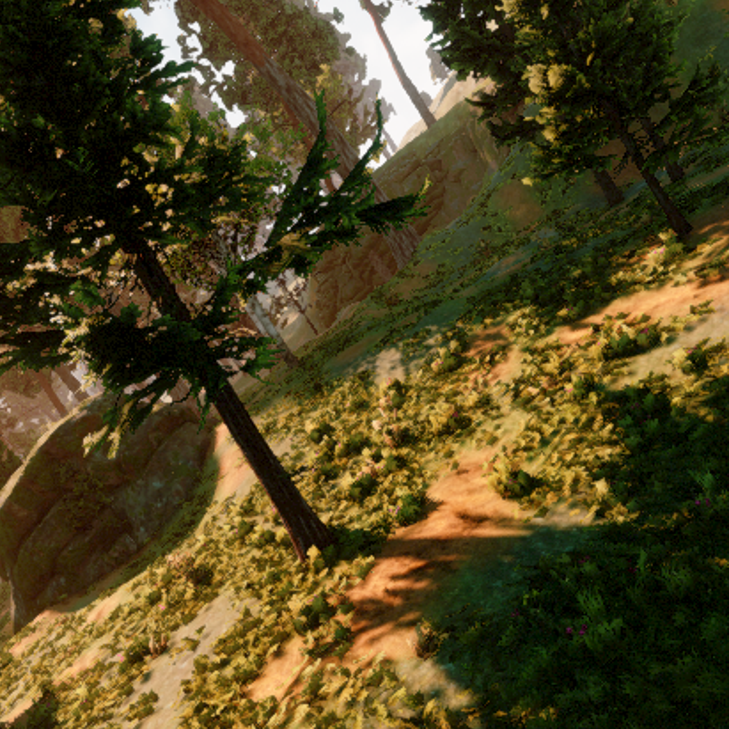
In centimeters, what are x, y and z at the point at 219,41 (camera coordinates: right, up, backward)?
(-975, 2126, -3740)

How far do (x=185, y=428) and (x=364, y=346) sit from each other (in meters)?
7.39

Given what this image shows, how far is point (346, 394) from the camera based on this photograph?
1598 cm

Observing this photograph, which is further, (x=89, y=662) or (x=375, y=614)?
(x=89, y=662)

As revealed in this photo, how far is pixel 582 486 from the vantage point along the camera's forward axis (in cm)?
797

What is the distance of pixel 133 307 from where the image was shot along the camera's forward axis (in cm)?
532

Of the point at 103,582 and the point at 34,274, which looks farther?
the point at 103,582

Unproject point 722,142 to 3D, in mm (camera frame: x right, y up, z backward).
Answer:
(11636, 7240, -20058)

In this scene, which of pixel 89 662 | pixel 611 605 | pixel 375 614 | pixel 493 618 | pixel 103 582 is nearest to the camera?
pixel 611 605

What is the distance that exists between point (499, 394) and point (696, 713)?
7.75m

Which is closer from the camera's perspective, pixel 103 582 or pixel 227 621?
pixel 227 621

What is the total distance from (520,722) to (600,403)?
5.92 meters

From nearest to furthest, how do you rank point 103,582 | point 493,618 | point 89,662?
point 493,618, point 89,662, point 103,582

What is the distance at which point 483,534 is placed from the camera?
784 cm

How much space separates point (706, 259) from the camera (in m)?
11.0

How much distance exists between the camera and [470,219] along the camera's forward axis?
1166 inches

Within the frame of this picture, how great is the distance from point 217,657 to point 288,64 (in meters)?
36.5

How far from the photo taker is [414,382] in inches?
571

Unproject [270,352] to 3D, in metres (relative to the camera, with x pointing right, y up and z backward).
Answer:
(-0.91, 0.11, -5.33)

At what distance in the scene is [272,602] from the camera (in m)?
8.71

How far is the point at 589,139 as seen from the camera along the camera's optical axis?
39.6 ft

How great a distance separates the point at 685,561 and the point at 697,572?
29 centimetres

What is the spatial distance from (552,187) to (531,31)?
15411 mm
